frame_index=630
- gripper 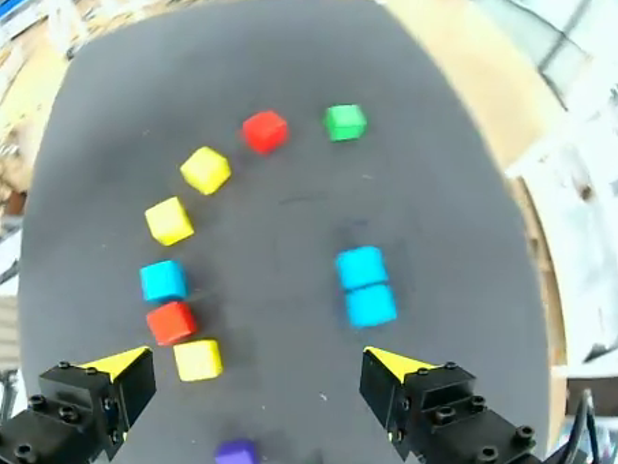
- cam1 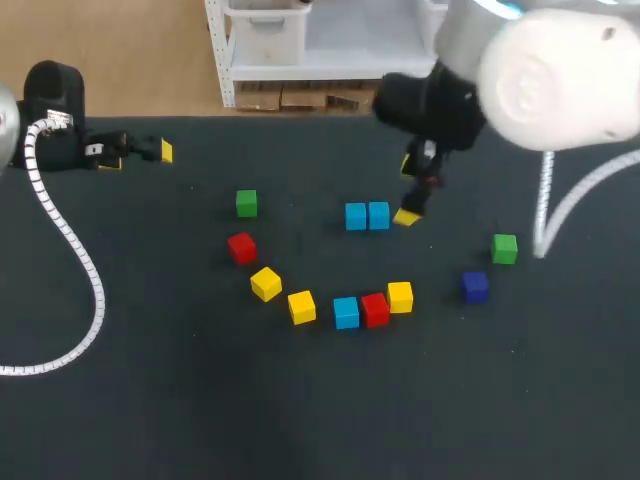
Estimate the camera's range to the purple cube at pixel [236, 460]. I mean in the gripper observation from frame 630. Roughly 17.8 centimetres.
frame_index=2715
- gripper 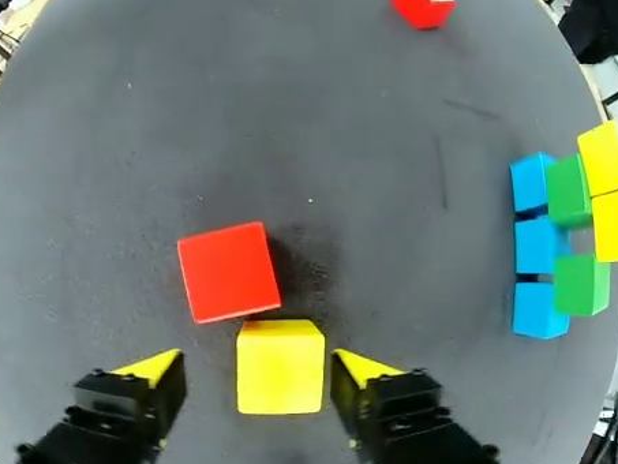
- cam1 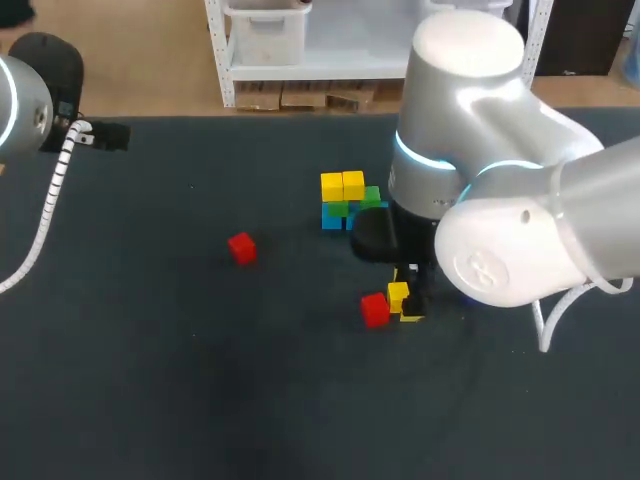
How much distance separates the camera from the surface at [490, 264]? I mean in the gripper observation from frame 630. Roughly 30.3 centimetres.
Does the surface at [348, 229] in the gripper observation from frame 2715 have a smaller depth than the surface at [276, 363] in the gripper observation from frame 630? Yes.
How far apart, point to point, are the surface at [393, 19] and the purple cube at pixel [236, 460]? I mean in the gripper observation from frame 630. Roughly 73.6 centimetres.
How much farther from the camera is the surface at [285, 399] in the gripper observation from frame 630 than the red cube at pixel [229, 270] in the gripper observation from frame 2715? 14.0 centimetres.
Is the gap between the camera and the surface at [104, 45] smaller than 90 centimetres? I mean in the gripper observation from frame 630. Yes.
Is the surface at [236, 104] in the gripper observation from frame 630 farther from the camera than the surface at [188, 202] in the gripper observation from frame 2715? Yes.
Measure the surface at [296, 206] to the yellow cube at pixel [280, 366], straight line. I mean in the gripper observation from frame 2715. Roughly 6.8 centimetres.
